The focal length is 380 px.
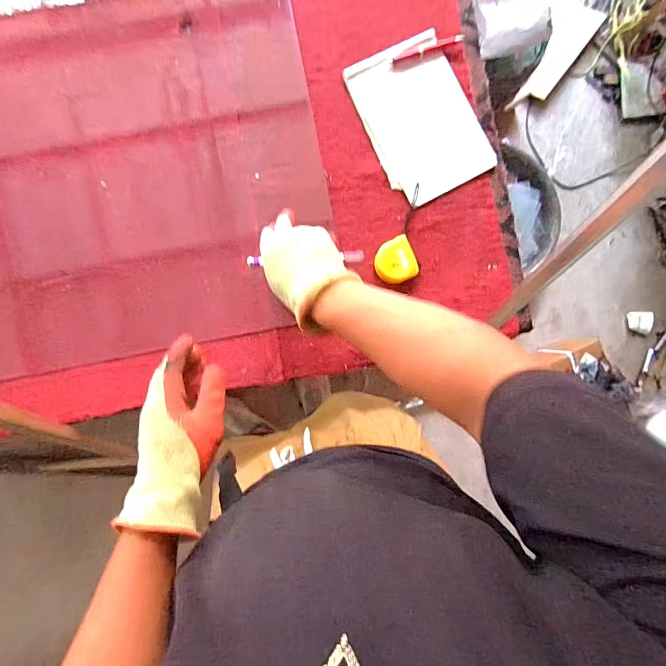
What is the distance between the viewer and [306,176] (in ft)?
2.139

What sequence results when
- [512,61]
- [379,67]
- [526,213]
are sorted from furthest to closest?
[526,213]
[512,61]
[379,67]

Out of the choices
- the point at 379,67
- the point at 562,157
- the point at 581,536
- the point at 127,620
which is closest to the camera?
the point at 581,536

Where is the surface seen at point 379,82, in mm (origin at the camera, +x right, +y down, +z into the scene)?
(80, -436, 658)

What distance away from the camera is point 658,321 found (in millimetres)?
1703

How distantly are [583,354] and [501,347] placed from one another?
4.481ft

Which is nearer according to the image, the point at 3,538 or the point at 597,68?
the point at 3,538

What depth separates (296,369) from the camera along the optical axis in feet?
2.089

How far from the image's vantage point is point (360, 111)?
0.661 metres

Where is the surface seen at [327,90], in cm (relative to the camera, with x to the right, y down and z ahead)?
(-0.9, -42.4, 66.2)

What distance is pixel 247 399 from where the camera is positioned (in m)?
1.409

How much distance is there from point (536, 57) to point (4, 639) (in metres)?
2.756

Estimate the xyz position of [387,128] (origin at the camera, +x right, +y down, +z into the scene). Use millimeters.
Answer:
(96, -358, 662)

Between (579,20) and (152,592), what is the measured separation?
240.0 cm

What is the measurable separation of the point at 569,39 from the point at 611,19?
10.64 inches

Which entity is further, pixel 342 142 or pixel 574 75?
pixel 574 75

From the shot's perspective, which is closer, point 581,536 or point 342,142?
point 581,536

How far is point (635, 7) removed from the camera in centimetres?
168.9

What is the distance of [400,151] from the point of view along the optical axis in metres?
0.661

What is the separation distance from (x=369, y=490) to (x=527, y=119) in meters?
1.888

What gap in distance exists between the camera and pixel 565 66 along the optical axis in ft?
5.138

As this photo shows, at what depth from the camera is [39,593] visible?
4.906ft

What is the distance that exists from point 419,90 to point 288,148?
9.86 inches
